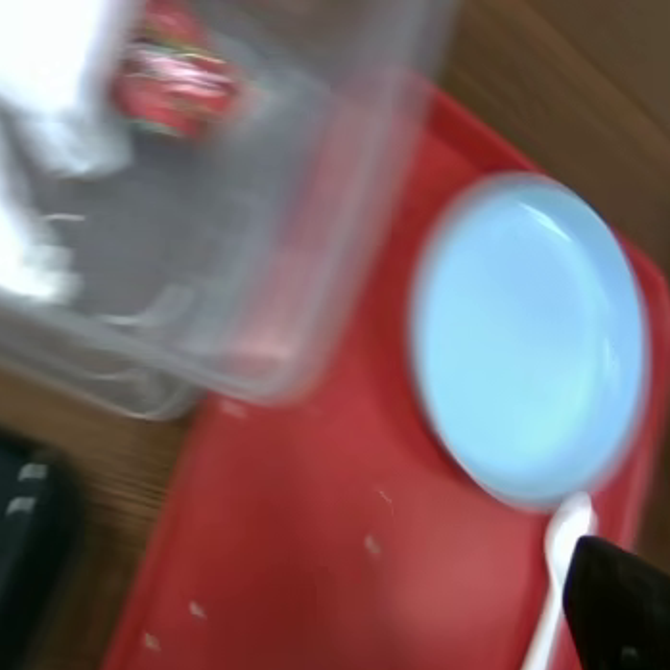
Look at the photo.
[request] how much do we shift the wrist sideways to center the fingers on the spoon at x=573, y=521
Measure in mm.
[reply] The lateral shift required before the jaws line up with the spoon at x=573, y=521 is 183 millimeters to the right.
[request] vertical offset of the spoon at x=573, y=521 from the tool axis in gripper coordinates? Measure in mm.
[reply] In the tool frame, the vertical correction needed to align with the spoon at x=573, y=521 is 186 millimeters down.
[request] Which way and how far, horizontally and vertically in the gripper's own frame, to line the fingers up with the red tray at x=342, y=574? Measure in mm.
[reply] The in-plane displacement from the gripper axis to the red tray at x=342, y=574 amounts to 37 millimeters to the right and 168 millimeters down.
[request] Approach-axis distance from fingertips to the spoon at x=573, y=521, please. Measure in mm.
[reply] The approach depth from the fingertips to the spoon at x=573, y=521 is about 218 millimeters.
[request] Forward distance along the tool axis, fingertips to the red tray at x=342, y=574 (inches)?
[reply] The gripper's remaining advance to be level with the red tray at x=342, y=574 is 6.3 inches.
